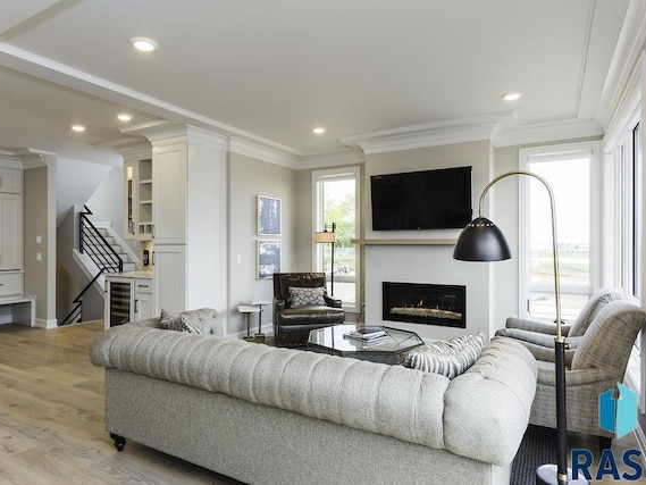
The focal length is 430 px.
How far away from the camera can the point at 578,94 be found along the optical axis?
4143 millimetres

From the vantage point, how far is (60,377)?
407cm

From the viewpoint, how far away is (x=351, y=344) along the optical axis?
3.76 meters

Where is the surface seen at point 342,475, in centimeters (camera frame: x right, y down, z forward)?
(8, 100, 185)

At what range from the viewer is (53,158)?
6.54m

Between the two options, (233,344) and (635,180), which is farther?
(635,180)

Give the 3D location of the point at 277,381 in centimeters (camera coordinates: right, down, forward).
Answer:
(-21, 62, 192)

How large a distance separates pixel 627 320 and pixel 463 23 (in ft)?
6.85

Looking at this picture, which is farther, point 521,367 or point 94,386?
point 94,386

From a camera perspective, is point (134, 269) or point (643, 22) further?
point (134, 269)

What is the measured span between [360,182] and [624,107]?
342 centimetres

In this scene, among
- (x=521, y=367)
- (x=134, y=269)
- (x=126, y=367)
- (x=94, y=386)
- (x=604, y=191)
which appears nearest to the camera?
(x=521, y=367)

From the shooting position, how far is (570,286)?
5140 millimetres

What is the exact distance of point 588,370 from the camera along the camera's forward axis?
2.69 m

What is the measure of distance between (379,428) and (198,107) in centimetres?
373

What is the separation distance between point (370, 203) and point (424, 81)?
2.20 meters

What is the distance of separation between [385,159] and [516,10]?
3.05m

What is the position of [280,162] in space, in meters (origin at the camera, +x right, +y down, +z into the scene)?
(-0.65, -1.22, 6.59)

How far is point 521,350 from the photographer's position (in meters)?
2.25

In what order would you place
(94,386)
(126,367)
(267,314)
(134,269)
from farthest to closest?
(134,269) → (267,314) → (94,386) → (126,367)

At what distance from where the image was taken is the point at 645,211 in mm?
2699

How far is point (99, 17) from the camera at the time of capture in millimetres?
2615

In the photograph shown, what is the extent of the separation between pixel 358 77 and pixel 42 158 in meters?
5.37
